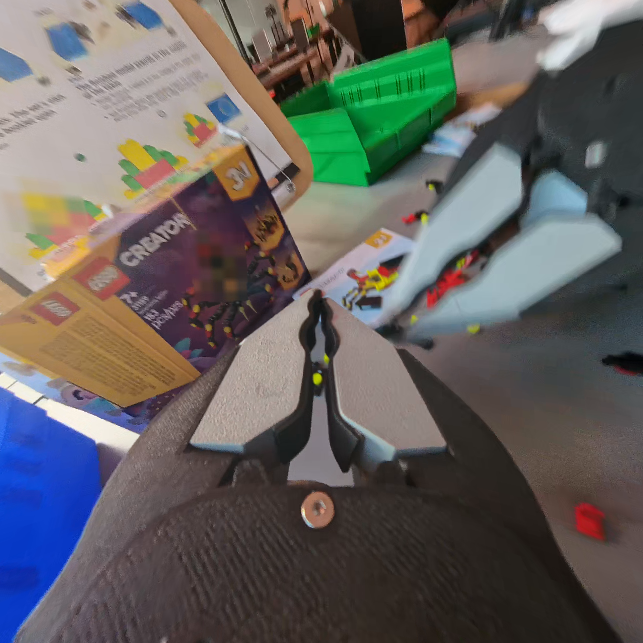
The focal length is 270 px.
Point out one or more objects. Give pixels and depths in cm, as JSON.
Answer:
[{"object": "loose red brick", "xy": [589, 525], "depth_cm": 11.6}, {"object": "instruction booklet", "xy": [365, 275], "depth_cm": 27.7}, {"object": "blue bin", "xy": [42, 504], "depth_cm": 16.1}, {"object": "printed sheet", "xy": [122, 104], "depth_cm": 24.8}]

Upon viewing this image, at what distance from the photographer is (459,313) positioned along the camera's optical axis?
0.430ft

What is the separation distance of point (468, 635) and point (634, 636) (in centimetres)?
13.3

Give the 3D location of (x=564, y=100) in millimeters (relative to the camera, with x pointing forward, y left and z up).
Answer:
(108, -97, 88)

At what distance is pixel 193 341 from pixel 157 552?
0.628 ft

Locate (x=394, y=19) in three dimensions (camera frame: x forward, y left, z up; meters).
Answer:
(2.357, -0.634, 2.641)

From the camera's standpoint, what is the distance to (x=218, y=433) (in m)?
0.067

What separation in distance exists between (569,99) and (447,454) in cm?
14.5

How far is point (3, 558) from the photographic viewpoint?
0.411 ft

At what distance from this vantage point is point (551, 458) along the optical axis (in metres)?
0.138

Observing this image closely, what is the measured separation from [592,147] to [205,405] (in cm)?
16.7

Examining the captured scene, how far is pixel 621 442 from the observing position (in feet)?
0.435

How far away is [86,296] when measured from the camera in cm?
16.1

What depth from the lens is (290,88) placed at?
5.751 feet

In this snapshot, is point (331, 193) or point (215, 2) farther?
point (215, 2)

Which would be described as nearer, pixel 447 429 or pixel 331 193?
pixel 447 429

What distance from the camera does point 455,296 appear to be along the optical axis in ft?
0.432
